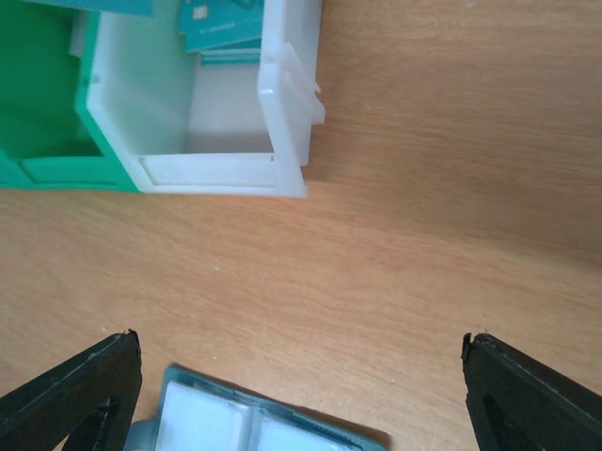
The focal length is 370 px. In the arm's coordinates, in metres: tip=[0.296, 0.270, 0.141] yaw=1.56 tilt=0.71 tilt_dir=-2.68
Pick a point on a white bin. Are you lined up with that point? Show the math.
White bin: pixel (189, 127)
Going straight down, the gripper lands at: (383, 315)
Offset right in the picture: about -0.137 m
Offset up in the picture: about 0.136 m
Picture right, in the arm's axes = (cos(yaw), sin(yaw)) = (cos(1.56), sin(1.56)) = (0.011, 1.000)
Picture up, in the arm's axes = (-sin(yaw), cos(yaw)) = (-1.000, 0.011)
Move = offset right * picture right + offset up * picture up = -0.137 * (0.011, 1.000) + 0.136 * (-1.000, 0.011) = (-0.138, -0.136) m
Target = tip + move = (0.296, 0.270) + (-0.138, -0.136) = (0.158, 0.134) m
Distance to move = sqrt((-0.138)^2 + (-0.136)^2) = 0.194 m
Lined up (within 0.02 m)? 0.194 >= 0.02, so no
